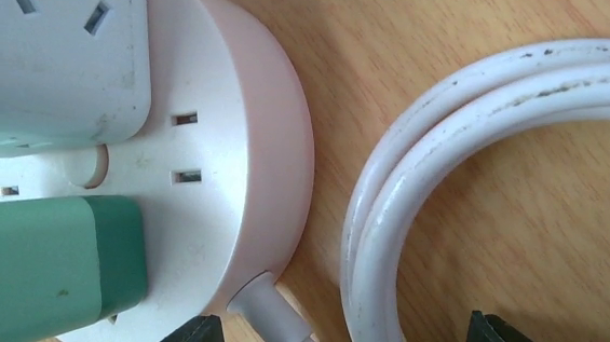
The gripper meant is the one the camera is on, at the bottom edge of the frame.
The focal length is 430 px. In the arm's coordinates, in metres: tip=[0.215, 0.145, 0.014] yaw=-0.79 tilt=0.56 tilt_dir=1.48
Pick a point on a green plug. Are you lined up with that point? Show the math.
Green plug: at (72, 258)
Going straight down, the gripper lands at: (345, 338)
Offset right in the image ≈ -0.047 m
Offset up in the image ≈ 0.020 m
Image right, in the arm's axes = (cos(yaw), sin(yaw)) = (cos(-0.79), sin(-0.79)) = (0.704, -0.710)
Image up, in the arm's axes = (-sin(yaw), cos(yaw)) = (0.710, 0.704)
Move = offset right × image right + offset up × image up = -0.047 × (0.704, -0.710) + 0.020 × (0.710, 0.704) = (-0.019, 0.047) m
Target = tip + move = (0.215, 0.145) + (-0.019, 0.047) = (0.196, 0.192) m
Length of the move = √((-0.019)² + 0.047²) = 0.051 m
Lined up (within 0.02 m)? 0.051 ≥ 0.02, so no
